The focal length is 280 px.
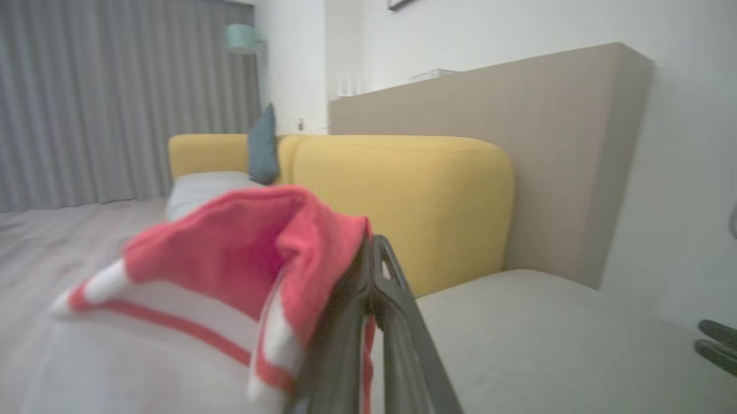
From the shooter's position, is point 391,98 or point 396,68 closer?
point 391,98

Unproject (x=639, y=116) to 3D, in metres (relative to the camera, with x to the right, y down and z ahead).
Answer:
(0.700, -0.267, 0.693)

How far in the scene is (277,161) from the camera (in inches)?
67.91

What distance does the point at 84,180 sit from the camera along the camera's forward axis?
2.682 meters

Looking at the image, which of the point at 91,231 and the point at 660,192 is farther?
the point at 91,231

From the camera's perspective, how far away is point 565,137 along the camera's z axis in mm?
673

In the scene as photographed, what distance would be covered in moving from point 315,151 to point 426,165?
736 mm

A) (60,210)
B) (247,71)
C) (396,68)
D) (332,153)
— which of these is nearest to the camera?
(332,153)

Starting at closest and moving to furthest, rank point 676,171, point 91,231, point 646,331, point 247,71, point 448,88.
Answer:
point 646,331 < point 676,171 < point 448,88 < point 91,231 < point 247,71

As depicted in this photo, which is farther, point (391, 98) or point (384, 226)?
point (391, 98)

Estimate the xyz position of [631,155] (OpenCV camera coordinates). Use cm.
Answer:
(69.8, -17.1, 71.9)

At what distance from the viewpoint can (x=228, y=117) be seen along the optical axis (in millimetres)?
3275

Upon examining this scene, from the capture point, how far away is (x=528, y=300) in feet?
1.776

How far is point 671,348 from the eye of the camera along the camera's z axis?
409 mm

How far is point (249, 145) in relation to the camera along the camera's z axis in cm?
197.9

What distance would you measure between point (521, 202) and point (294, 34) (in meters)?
2.185

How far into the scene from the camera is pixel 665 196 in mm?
699

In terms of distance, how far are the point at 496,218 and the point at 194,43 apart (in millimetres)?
3618

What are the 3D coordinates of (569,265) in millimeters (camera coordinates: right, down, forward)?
(515, 119, 708)

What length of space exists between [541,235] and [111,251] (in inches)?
86.87

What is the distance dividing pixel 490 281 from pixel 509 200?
25.7 cm

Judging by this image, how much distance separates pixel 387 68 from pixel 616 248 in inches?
57.10

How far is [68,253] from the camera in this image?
1596 millimetres
